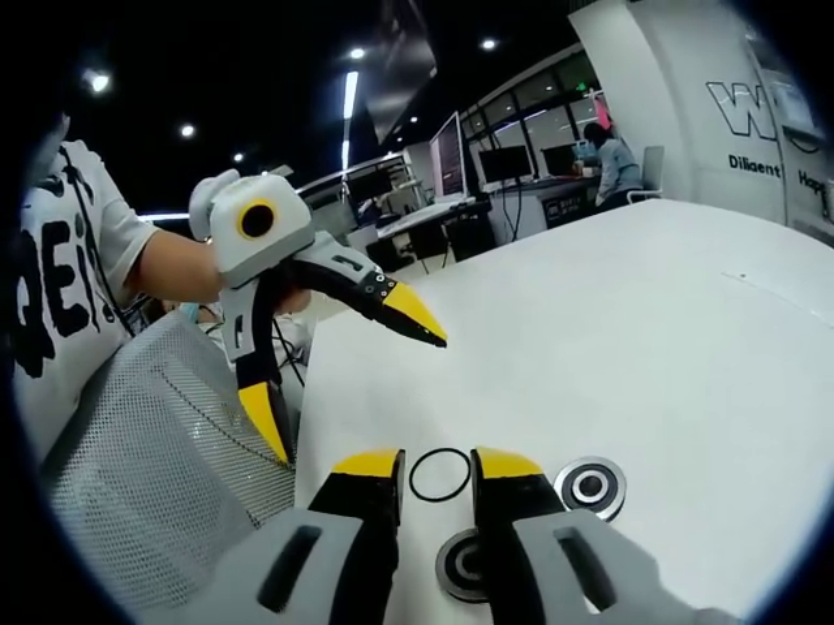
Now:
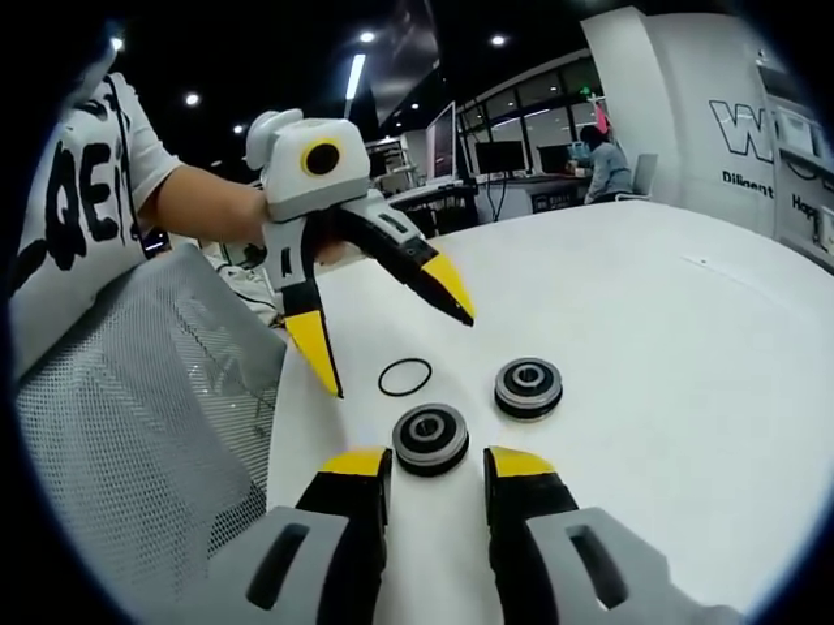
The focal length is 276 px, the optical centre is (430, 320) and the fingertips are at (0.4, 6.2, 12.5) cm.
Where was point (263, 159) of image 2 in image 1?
[205, 229]
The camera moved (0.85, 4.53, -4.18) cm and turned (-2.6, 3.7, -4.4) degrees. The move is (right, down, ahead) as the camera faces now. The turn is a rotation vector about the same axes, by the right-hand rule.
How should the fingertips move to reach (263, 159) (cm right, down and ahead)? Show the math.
Match in image 1: (205, 229)
Lens distortion: too large to triangulate
Estimated depth ≈ 13.7 cm
Right of the camera ≈ -11.2 cm
Down from the camera ≈ -10.8 cm
From the fingertips = (right, down, depth) - fingertips = (-11.2, -10.8, 13.7) - (0.4, 6.2, 12.5) = (-11.6, -17.0, 1.2) cm
Would the fingertips close on that exact spot? no
